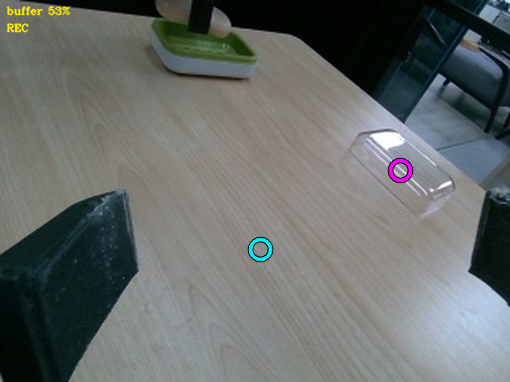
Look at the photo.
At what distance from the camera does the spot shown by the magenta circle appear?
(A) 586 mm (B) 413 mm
(B)

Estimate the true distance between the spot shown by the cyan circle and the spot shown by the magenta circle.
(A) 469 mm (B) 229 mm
(B)

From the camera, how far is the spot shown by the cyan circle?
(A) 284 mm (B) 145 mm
(A)

